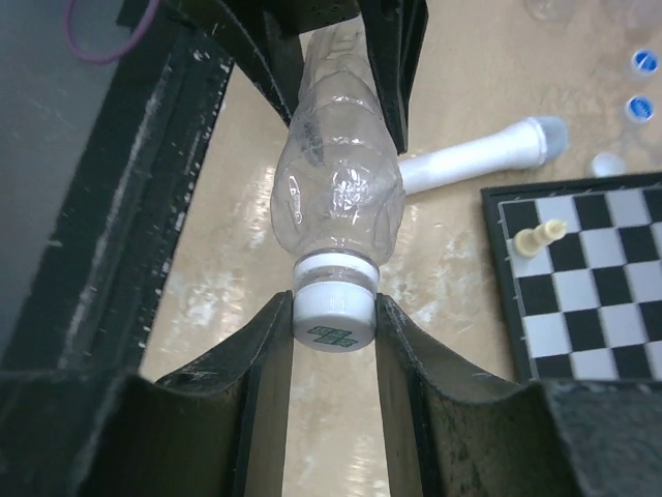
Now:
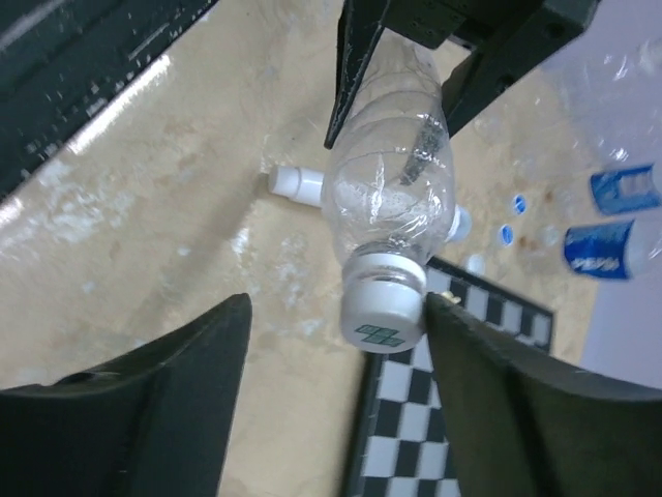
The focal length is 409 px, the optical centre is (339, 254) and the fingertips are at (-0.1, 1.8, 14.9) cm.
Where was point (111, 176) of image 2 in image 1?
[209, 265]
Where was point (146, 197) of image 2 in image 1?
[239, 267]
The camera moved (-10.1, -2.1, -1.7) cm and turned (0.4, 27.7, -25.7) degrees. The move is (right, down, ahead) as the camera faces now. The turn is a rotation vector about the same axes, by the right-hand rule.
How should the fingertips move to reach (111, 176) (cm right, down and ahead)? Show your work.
In image 1: (209, 265)
Lens distortion: small
Corrected for the turn = (209, 265) rotated by (-0.4, -27.7, 25.7) degrees = (-54, 140)
Disparity in x = -54 - 111 = -165 px
Pixels from centre = -54 - 339 = -393 px
Depth = (focal length * move right - pixels from centre * move ahead) / disparity = (409 * (-10.1) - (-393) * (-1.7)) / (-165) = (-4130.9 - 668.1) / (-165) = -4799 / (-165) = 29.1 cm
Right of the camera ~ -16.4 cm
Down from the camera ~ -5.6 cm
From the fingertips = (right, down, depth) - fingertips = (-16.4, -5.6, 29.1) - (-0.1, 1.8, 14.9) = (-16.3, -7.4, 14.2) cm
Would closing now pinch that exact spot? no
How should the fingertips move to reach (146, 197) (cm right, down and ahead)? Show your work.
In image 1: (239, 267)
Lens distortion: small
Corrected for the turn = (239, 267) rotated by (-0.4, -27.7, 25.7) degrees = (-8, 163)
Disparity in x = -8 - 146 = -154 px
Pixels from centre = -8 - 339 = -347 px
Depth = (focal length * move right - pixels from centre * move ahead) / disparity = (409 * (-10.1) - (-347) * (-1.7)) / (-154) = (-4130.9 - 589.9) / (-154) = -4720.8 / (-154) = 30.7 cm
Right of the camera ~ -14.6 cm
Down from the camera ~ -4.3 cm
From the fingertips = (right, down, depth) - fingertips = (-14.6, -4.3, 30.7) - (-0.1, 1.8, 14.9) = (-14.5, -6.1, 15.8) cm
Would closing now pinch that exact spot? no
